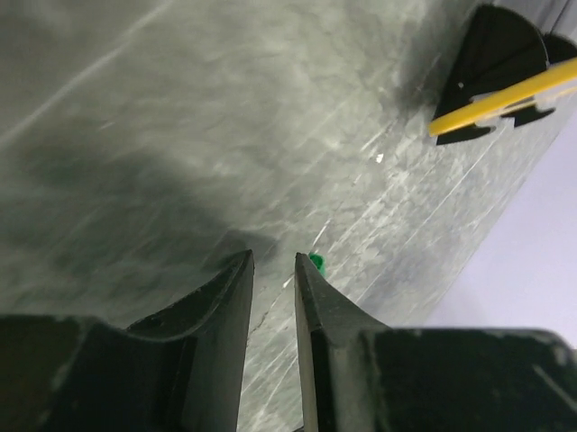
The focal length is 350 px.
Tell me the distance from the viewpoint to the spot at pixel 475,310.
69.4 cm
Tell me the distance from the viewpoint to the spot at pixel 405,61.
16.1 cm
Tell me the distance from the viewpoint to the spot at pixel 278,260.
17.2 cm
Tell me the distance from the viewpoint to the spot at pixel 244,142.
11.8 cm
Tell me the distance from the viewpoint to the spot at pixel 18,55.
6.6 cm
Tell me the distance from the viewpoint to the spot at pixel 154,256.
11.5 cm
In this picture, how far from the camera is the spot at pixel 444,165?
27.5 cm
